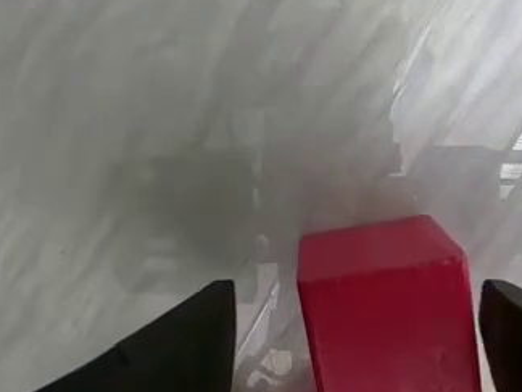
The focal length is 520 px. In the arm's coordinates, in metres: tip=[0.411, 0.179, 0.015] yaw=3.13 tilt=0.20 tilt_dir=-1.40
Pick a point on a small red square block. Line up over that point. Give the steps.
Small red square block: pixel (387, 341)
Going straight down, the gripper lands at: (353, 310)
Offset right in the image ≈ 0.005 m
Offset up in the image ≈ 0.000 m
Image right, in the arm's axes = (cos(yaw), sin(yaw)) = (cos(3.13), sin(3.13)) = (-1.000, 0.012)
Image up, in the arm's axes = (-sin(yaw), cos(yaw)) = (-0.012, -1.000)
Move = offset right × image right + offset up × image up = 0.005 × (-1.000, 0.012) + 0.000 × (-0.012, -1.000) = (-0.005, 0.000) m
New position = tip + move = (0.411, 0.179) + (-0.005, 0.000) = (0.406, 0.179) m
Distance to move = √((-0.005)² + 0.000²) = 0.005 m
Lined up before the move (within 0.02 m)? 0.005 < 0.02, so yes
